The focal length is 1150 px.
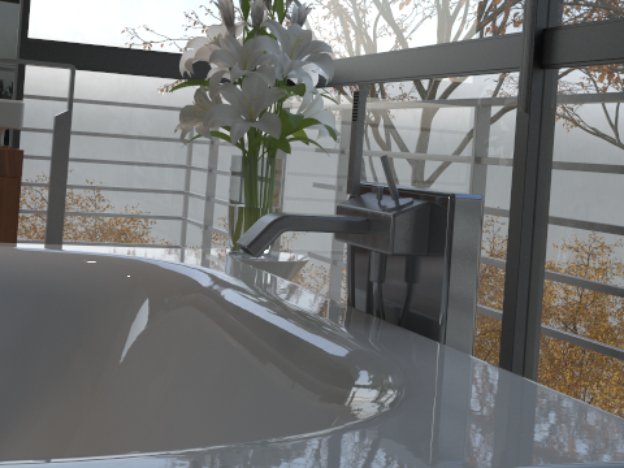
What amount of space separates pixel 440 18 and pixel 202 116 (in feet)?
59.9

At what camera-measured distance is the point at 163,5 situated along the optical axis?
6.64m

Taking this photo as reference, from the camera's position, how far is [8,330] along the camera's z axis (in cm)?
254

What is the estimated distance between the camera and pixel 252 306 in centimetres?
202

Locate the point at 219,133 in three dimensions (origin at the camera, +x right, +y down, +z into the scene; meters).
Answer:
(-0.25, -0.27, 3.10)

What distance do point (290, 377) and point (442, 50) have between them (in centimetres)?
160

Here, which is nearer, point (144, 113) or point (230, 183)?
point (230, 183)

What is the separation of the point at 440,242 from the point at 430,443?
0.74 meters

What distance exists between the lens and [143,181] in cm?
651

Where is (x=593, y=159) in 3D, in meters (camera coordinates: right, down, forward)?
(0.92, -0.24, 3.69)

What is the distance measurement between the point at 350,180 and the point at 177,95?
4.69m

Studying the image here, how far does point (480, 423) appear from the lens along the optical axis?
3.82ft

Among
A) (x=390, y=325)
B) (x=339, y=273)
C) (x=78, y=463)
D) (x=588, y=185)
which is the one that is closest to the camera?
(x=78, y=463)

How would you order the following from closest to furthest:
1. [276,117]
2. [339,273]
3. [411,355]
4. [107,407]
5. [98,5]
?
[411,355] < [107,407] < [276,117] < [98,5] < [339,273]

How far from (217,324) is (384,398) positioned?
2.63 feet

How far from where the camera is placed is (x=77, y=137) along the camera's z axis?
632 centimetres

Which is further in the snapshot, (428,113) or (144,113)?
(428,113)

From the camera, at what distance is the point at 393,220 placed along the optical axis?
5.92 feet

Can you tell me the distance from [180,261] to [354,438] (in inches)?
60.0

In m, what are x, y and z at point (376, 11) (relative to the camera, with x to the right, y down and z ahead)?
(0.31, -1.07, 5.47)

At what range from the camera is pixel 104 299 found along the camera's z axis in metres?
2.53

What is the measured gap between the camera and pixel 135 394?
7.66 feet
